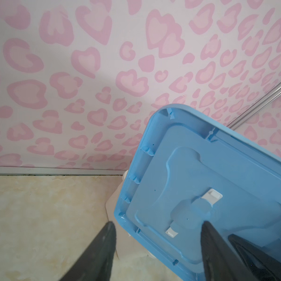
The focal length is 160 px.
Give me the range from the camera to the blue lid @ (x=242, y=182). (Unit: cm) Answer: 18.0
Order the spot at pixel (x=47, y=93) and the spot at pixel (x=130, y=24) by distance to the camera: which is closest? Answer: spot at pixel (x=130, y=24)
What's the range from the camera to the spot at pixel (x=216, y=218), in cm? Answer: 22.2
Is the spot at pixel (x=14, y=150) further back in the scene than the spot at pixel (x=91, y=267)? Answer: Yes
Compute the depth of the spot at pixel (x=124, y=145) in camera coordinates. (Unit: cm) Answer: 61.7
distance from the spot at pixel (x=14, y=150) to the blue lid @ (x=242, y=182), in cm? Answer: 54.5
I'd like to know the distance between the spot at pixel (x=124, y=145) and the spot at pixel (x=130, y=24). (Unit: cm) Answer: 38.1
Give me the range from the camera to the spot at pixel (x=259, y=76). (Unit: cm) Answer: 56.2
